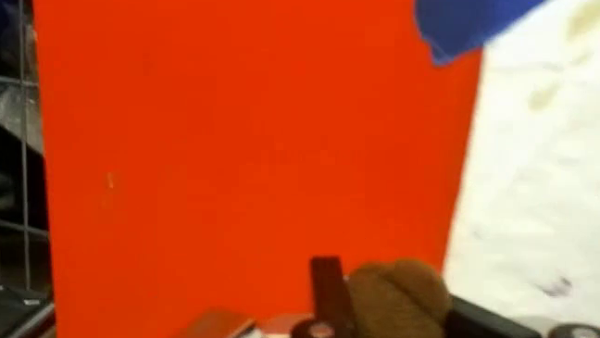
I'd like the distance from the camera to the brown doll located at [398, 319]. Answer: 5.6 in
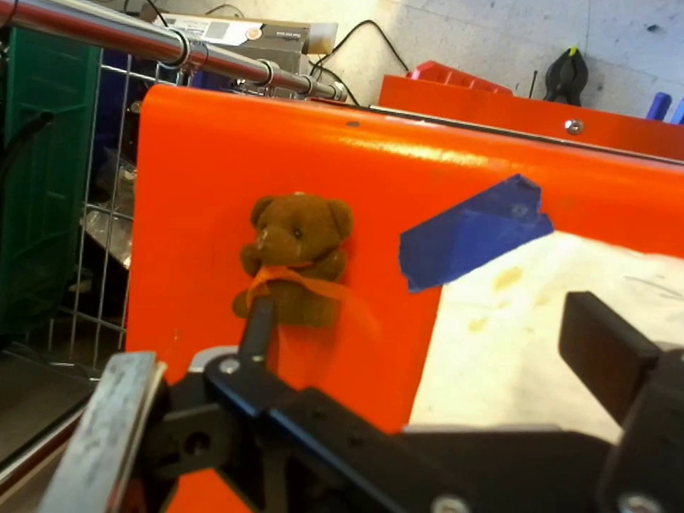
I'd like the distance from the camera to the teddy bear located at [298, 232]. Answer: 7.6 in
